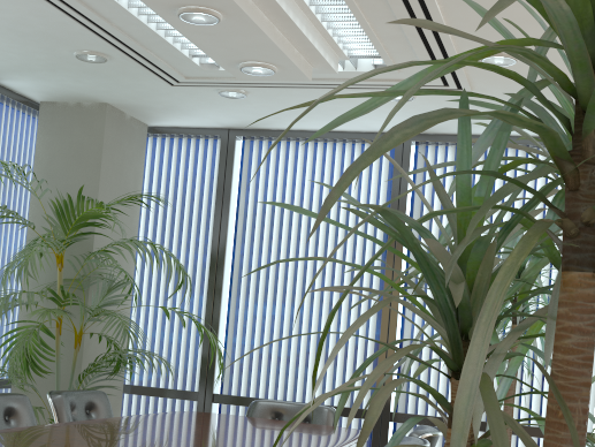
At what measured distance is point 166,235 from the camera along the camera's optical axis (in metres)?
8.91

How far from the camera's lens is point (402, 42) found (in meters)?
5.87

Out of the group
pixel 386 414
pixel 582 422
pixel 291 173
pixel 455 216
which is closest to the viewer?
pixel 582 422

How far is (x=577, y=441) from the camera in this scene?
1.07 m

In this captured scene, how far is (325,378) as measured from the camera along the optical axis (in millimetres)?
8398

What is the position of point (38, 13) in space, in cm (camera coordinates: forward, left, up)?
(592, 149, 121)

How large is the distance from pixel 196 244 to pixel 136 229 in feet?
1.74

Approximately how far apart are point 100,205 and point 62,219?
2.14 feet

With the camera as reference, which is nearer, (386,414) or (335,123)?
(335,123)

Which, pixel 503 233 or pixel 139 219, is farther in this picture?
pixel 139 219

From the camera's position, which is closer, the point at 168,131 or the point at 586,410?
the point at 586,410

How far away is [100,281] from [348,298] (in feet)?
6.63

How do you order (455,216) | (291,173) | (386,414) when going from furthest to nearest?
(291,173) > (386,414) > (455,216)

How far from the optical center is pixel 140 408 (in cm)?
877

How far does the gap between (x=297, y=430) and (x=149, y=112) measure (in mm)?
3361

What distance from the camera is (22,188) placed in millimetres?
8480

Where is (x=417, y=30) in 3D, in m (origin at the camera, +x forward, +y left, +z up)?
(5.62, -0.65, 1.05)

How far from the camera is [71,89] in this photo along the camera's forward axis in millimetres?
7780

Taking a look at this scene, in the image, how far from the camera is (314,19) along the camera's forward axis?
5594 millimetres

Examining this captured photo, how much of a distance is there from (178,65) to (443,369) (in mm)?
3235

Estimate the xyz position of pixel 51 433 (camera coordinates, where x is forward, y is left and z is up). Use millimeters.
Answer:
(4818, 1182, -1008)

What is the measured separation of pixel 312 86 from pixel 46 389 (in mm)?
3210

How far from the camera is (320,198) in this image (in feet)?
28.3
